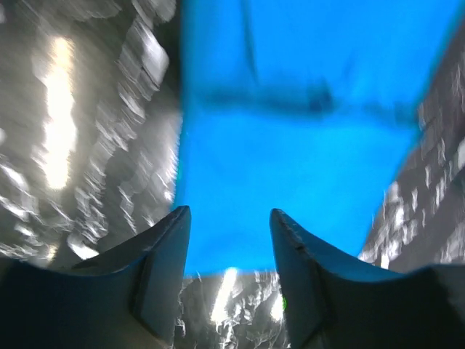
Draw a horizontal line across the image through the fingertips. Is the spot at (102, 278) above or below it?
below
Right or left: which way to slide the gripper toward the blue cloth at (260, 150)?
right
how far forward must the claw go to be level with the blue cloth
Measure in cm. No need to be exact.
10
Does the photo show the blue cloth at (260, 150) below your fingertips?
no
